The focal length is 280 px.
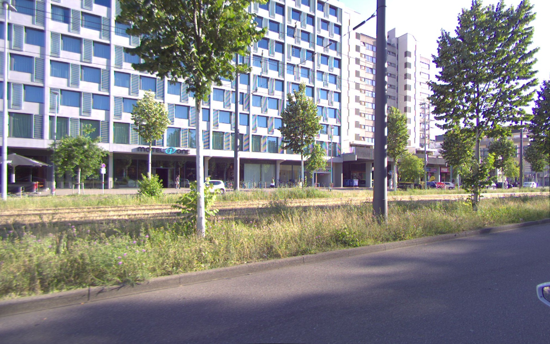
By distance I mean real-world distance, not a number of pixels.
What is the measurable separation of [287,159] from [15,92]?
33.6 m

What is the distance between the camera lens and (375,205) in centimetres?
761

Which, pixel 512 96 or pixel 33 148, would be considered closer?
pixel 512 96

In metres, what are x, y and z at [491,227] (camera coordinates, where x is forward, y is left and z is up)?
(7.94, -6.04, -1.45)

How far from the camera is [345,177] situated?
52315 millimetres

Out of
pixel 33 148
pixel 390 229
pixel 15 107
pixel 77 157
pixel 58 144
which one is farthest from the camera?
pixel 33 148

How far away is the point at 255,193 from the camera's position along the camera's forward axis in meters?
16.6

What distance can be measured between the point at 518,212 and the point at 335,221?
7.84 meters

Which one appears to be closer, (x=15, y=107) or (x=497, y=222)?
(x=497, y=222)

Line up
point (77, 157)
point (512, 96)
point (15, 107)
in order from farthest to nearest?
point (15, 107) > point (77, 157) > point (512, 96)

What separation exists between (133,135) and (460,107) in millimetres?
32748

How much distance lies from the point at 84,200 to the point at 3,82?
6.25 metres

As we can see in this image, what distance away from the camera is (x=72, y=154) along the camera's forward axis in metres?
24.4

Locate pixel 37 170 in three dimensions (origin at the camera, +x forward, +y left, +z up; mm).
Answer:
(66791, 56684, 743)

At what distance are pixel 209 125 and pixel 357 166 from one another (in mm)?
33912

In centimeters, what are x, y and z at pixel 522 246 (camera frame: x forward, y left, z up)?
(615, -535, -151)

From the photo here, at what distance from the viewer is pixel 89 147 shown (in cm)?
2426

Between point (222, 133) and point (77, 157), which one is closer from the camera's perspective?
point (77, 157)

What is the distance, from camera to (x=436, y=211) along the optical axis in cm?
896

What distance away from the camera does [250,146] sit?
40.9 m

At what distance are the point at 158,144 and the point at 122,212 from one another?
90.1 ft

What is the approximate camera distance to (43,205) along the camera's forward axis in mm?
11424

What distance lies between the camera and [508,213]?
9531mm
